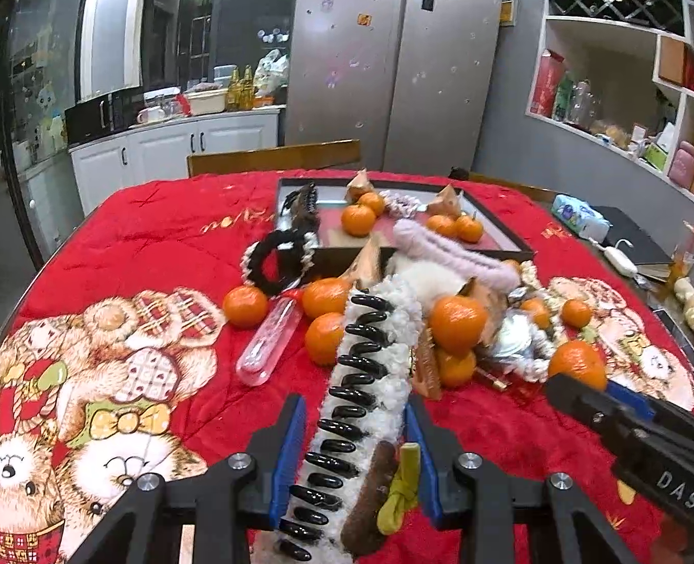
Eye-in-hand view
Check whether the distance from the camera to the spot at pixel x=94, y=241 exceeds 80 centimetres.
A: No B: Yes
A: No

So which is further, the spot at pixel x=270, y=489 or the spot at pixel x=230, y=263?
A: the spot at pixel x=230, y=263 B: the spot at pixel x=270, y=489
A: the spot at pixel x=230, y=263

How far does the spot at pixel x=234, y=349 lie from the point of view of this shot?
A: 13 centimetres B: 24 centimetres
B: 24 centimetres

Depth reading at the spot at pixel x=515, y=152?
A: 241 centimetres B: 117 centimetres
B: 117 centimetres

